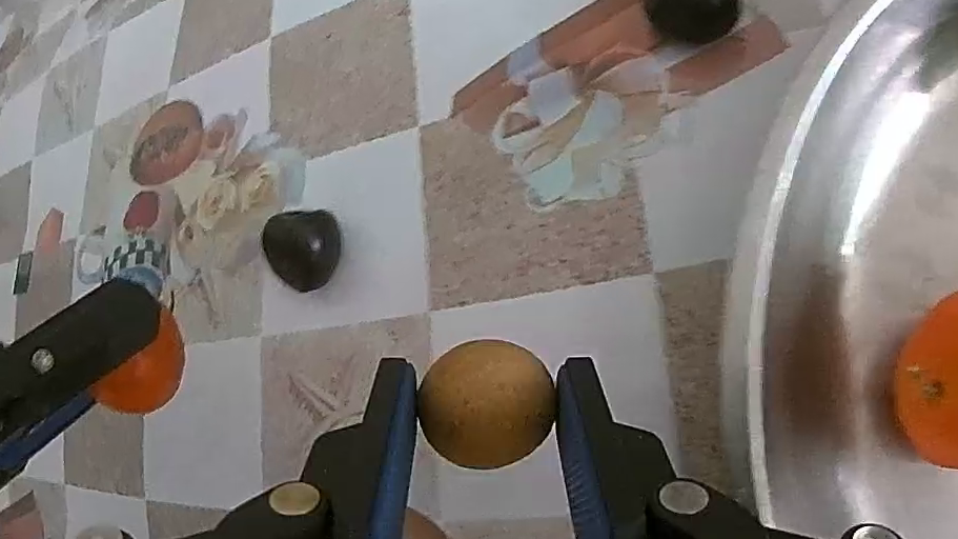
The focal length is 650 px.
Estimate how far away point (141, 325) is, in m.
0.143
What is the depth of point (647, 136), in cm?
17.7
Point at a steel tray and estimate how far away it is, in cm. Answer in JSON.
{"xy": [817, 162], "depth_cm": 13.4}
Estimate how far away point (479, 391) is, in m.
0.109
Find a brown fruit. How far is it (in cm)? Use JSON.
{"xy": [487, 402], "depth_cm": 10.8}
